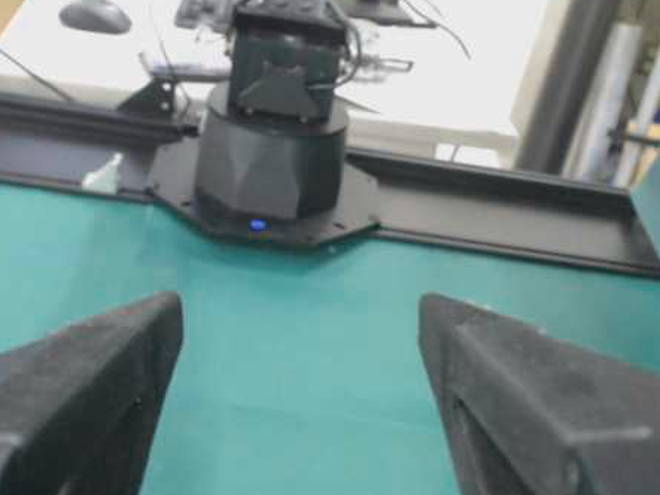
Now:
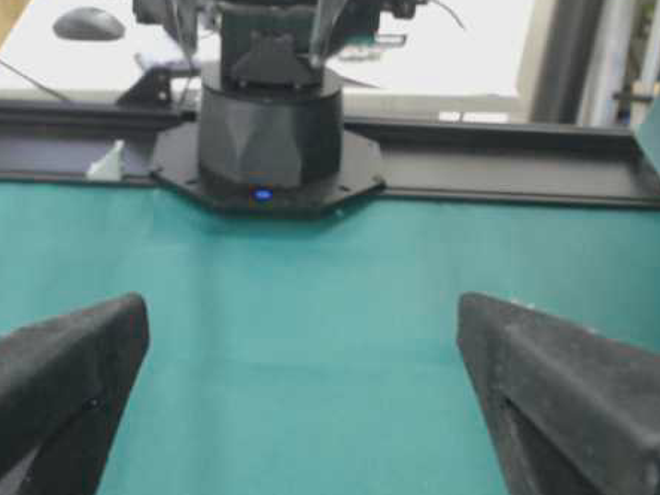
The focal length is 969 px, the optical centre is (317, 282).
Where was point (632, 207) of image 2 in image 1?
[621, 273]
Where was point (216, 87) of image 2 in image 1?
[222, 111]
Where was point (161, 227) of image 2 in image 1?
[153, 248]
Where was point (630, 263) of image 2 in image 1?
[615, 331]
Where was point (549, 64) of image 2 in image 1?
[548, 94]
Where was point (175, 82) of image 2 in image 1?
[178, 89]
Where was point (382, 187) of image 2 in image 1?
[377, 227]
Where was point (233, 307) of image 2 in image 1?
[218, 343]
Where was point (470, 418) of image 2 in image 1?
[444, 484]
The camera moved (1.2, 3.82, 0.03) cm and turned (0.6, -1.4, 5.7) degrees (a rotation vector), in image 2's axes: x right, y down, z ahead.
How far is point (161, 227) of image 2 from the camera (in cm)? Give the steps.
Match in image 1: (153, 248)
Lens distortion: small
With the camera's turn undone = (153, 248) rotated by (-0.6, 1.4, -5.7) degrees = (175, 273)
Shift in y = 273 − 227 = 46 px
Pixels from centre = 273 − 282 = -9 px
Depth = (focal length × move down − pixels from centre × move ahead) ÷ shift = (969 × 3.82 − (-9) × 0.03) ÷ 46 = (3701.58 − (-0.27)) ÷ 46 = 3701.85 ÷ 46 = 80.5 cm
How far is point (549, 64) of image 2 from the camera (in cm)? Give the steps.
Match in image 1: (548, 94)
Lens distortion: small
With the camera's turn undone = (548, 94) rotated by (-0.6, 1.4, -5.7) degrees = (553, 80)
Shift in y = 80 − 64 = 16 px
Pixels from centre = 80 − 282 = -202 px
Depth = (focal length × move down − pixels from centre × move ahead) ÷ shift = (969 × 3.82 − (-202) × 0.03) ÷ 16 = (3701.58 − (-6.06)) ÷ 16 = 3707.64 ÷ 16 = 231.7 cm
